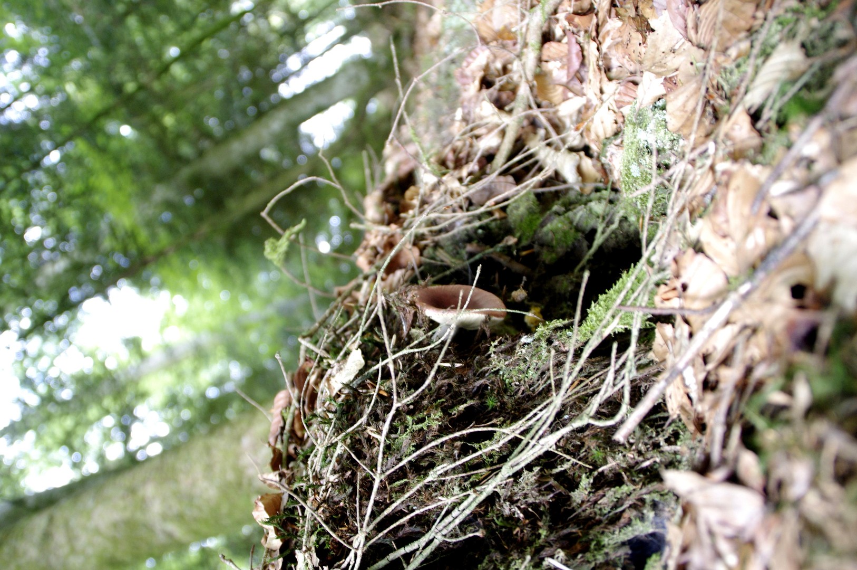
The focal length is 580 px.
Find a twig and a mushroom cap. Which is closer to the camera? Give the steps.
Twig: pixel (719, 321), depth ≈ 28.6 cm
Mushroom cap: pixel (456, 307), depth ≈ 39.9 cm
Depths: 28.6 < 39.9
Closer to the camera: twig
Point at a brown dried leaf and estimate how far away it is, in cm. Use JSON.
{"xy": [692, 286], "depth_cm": 31.1}
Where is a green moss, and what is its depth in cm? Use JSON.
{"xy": [610, 303], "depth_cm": 36.9}
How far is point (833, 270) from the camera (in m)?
0.23
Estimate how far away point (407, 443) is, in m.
0.38
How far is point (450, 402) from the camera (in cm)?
39.2
